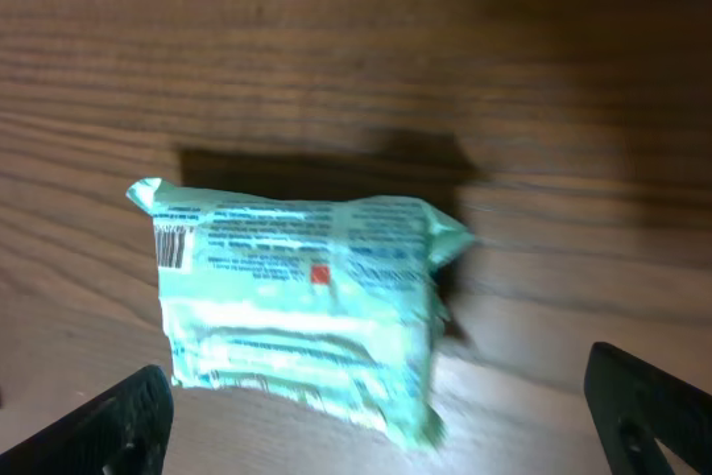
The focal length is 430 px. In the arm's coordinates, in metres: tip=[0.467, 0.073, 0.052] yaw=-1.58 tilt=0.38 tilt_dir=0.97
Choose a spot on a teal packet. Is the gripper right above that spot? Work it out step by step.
Teal packet: pixel (303, 309)
Where the gripper would land: (393, 344)
Gap right in the image ≈ -0.027 m
Gap up in the image ≈ 0.007 m
Image right, in the arm's axes = (cos(yaw), sin(yaw)) = (cos(-1.58), sin(-1.58)) = (-0.009, -1.000)
Image up, in the arm's axes = (-sin(yaw), cos(yaw)) = (1.000, -0.009)
Move = gap right × image right + gap up × image up = -0.027 × (-0.009, -1.000) + 0.007 × (1.000, -0.009) = (0.007, 0.027) m
New position = tip + move = (0.467, 0.073) + (0.007, 0.027) = (0.474, 0.100) m
Distance to move = √(0.007² + 0.027²) = 0.028 m
Lined up (within 0.02 m)? 0.028 ≥ 0.02, so no
